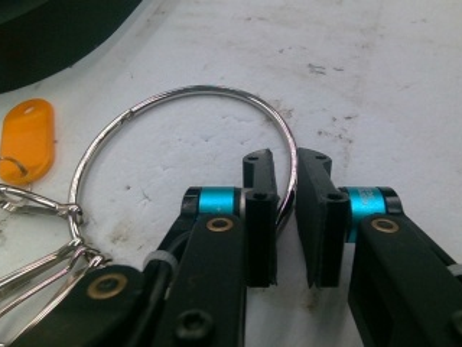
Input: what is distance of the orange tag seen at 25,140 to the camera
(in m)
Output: ~0.135 m
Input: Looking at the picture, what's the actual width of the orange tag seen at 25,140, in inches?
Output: ~0.9 in
